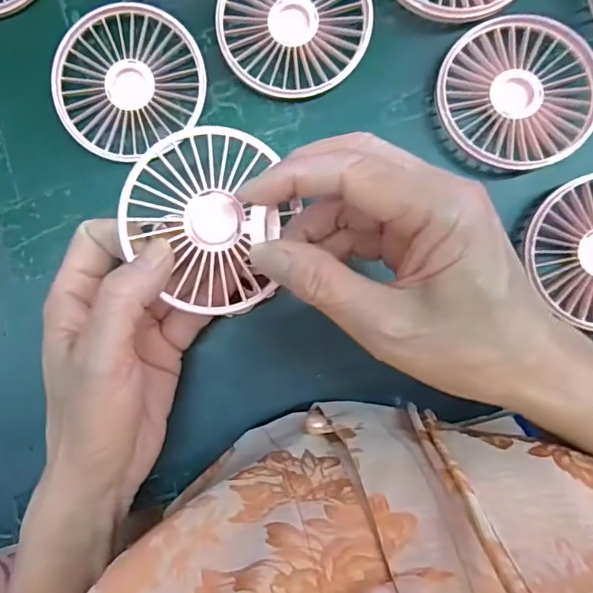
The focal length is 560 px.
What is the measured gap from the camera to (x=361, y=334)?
22.9 centimetres

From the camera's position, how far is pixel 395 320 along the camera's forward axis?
0.23 metres

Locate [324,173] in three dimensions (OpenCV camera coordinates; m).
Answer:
(0.009, -0.048, 0.221)

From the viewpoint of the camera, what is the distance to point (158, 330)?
278 mm

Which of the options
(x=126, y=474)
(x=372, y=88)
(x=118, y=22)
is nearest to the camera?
(x=126, y=474)

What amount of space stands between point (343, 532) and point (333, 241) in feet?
0.41

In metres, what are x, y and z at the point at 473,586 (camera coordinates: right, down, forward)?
(0.056, 0.096, 0.199)

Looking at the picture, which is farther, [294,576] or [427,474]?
[427,474]

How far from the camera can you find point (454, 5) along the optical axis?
33.9 cm

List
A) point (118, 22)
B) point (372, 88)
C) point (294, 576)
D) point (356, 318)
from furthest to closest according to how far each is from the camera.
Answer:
point (372, 88)
point (118, 22)
point (356, 318)
point (294, 576)

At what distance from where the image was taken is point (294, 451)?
0.25 m

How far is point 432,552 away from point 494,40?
0.28m

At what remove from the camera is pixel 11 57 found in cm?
31.3

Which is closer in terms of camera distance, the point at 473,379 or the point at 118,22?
the point at 473,379

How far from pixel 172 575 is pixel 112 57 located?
279 millimetres

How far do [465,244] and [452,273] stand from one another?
0.46 inches

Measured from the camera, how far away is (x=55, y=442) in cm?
23.3

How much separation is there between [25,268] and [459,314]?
0.803 feet

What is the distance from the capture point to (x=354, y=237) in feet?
0.87

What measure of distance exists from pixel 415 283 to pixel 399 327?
0.02m

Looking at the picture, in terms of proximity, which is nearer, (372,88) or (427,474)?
(427,474)

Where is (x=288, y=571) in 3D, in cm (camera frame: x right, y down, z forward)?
(-0.4, 9.7, 20.2)

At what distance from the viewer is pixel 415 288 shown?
224 mm
